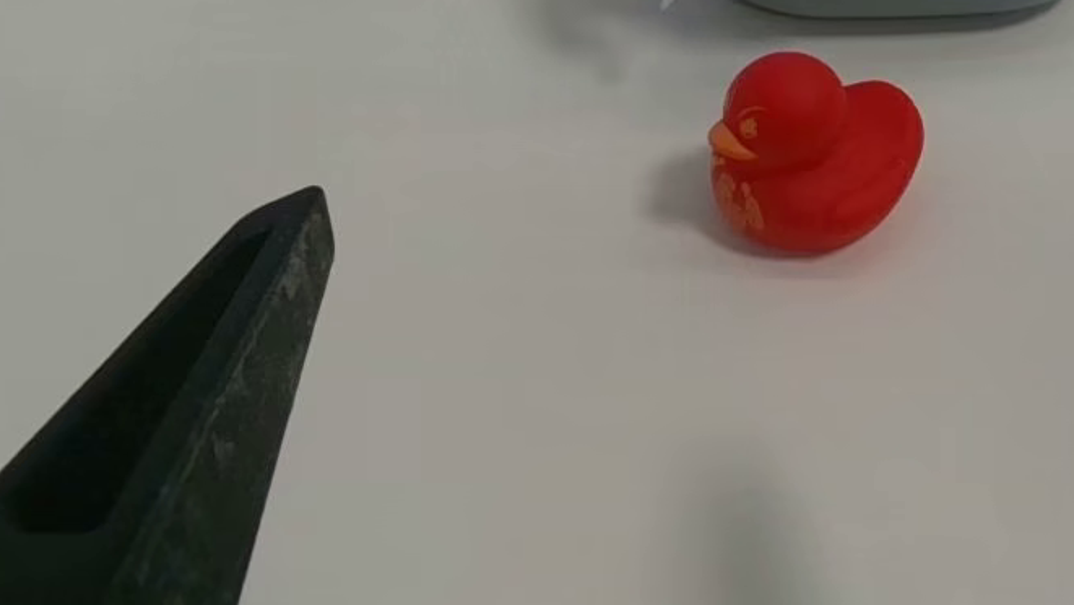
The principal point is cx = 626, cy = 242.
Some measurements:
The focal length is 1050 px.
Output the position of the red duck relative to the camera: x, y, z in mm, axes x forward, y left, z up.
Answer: (232, -43, 23)
